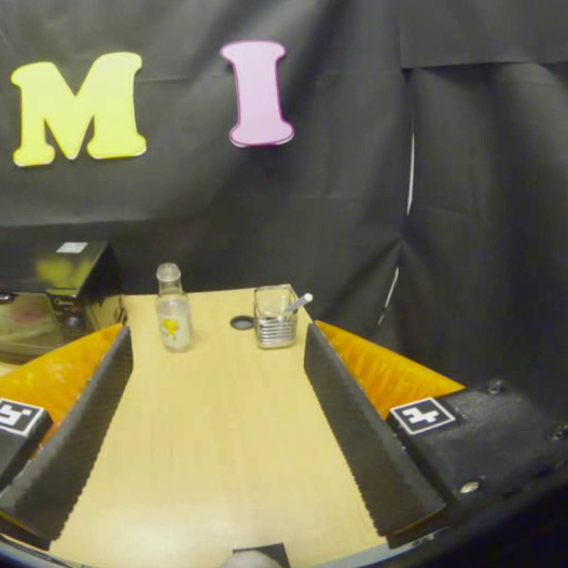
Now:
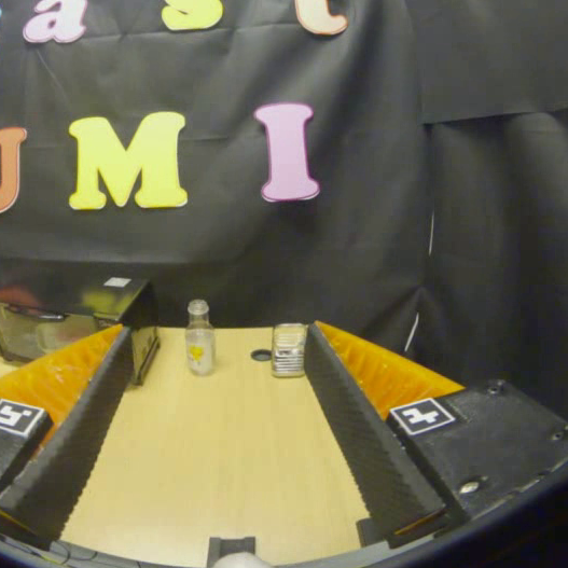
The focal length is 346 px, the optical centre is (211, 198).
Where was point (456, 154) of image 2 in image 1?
[438, 100]
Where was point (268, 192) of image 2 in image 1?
[237, 136]
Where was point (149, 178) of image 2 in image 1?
[102, 125]
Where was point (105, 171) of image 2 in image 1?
[52, 121]
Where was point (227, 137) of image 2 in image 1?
[190, 77]
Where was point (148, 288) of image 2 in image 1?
[107, 252]
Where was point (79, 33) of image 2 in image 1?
out of view
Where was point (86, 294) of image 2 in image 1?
[40, 265]
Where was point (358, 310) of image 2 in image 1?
[336, 265]
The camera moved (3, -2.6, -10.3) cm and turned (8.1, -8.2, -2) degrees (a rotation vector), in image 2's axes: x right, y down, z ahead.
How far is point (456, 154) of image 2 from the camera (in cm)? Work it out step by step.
Match in image 1: (438, 100)
Lens distortion: too large to triangulate
Depth ≈ 75.8 cm
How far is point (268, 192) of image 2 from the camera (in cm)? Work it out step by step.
Match in image 1: (237, 136)
Lens distortion: too large to triangulate
Depth ≈ 94.2 cm
